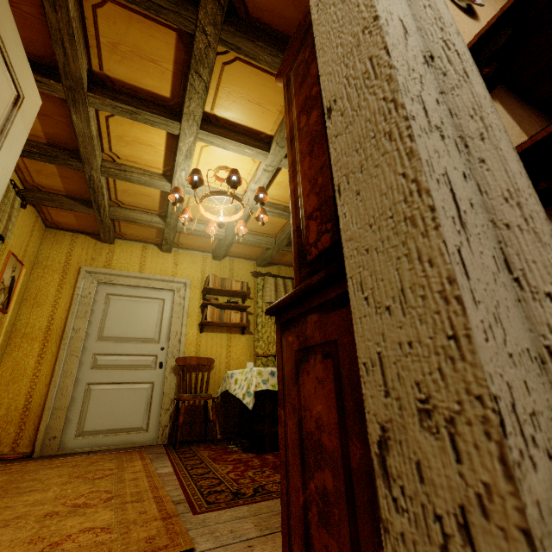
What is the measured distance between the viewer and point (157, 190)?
3.37 metres

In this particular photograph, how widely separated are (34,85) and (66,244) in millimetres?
3243

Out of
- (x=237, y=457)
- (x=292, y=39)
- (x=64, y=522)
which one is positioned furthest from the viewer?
(x=237, y=457)

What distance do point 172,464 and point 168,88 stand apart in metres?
3.32

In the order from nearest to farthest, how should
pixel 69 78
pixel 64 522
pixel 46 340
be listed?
pixel 64 522
pixel 69 78
pixel 46 340

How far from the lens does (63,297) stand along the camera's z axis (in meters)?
3.79

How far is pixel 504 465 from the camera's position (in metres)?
0.31

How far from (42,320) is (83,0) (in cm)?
350

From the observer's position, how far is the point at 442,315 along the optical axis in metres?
0.39

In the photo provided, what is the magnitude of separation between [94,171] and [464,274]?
11.4 feet

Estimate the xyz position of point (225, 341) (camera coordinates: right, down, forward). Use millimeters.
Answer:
(-821, 1074, 4492)

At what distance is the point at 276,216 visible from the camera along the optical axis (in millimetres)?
3752

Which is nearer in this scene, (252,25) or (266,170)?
(252,25)

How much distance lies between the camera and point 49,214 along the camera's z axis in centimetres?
375

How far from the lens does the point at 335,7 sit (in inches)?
32.4

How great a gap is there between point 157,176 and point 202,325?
2.26 meters

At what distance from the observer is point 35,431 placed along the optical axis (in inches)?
126

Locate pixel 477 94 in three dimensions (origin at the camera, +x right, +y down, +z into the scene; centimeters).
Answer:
(40, -36, 55)

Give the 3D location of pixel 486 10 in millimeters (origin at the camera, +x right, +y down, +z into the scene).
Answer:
(948, -1193, 1241)

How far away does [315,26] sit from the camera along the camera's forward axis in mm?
937

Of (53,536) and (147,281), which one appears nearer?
(53,536)

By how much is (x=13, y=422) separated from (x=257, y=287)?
11.6 feet

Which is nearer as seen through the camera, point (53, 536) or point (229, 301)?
point (53, 536)
